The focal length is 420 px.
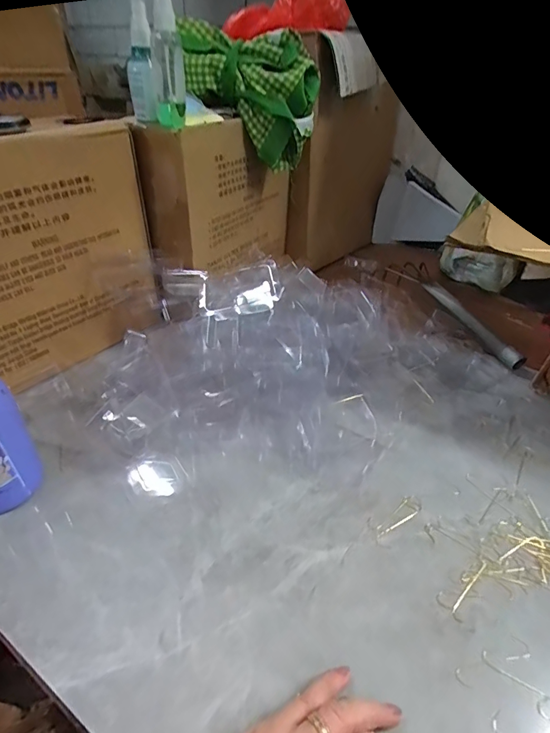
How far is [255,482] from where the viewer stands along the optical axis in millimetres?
427

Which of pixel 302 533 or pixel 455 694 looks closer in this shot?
pixel 455 694

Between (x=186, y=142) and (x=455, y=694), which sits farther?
(x=186, y=142)

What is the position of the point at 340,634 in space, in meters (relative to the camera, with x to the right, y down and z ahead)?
(0.049, 0.201, 0.315)

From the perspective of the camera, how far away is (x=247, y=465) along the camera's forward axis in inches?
17.49

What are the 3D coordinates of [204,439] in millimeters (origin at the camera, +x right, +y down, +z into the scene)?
(-77, 80, 461)

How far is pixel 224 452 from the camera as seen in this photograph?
45.5 cm

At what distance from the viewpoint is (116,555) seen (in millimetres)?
361

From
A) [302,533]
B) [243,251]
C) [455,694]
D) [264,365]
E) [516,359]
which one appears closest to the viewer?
[455,694]

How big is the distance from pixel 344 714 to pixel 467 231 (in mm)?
472

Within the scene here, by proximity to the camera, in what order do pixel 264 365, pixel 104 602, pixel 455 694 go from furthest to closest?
pixel 264 365, pixel 104 602, pixel 455 694

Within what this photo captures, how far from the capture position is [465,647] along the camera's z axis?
312mm

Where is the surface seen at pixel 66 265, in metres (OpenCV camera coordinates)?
(-0.253, -0.123, 0.510)

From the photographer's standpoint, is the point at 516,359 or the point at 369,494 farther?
the point at 516,359

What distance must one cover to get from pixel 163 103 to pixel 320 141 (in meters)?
0.303

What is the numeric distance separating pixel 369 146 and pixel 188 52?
1.357 feet

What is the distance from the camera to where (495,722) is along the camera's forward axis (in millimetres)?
277

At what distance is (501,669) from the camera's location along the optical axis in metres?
0.301

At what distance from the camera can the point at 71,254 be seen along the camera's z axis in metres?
0.512

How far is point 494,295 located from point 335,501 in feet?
1.976

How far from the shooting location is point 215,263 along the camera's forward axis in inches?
25.28

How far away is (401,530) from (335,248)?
63.9cm

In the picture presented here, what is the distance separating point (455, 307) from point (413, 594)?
18.98 inches
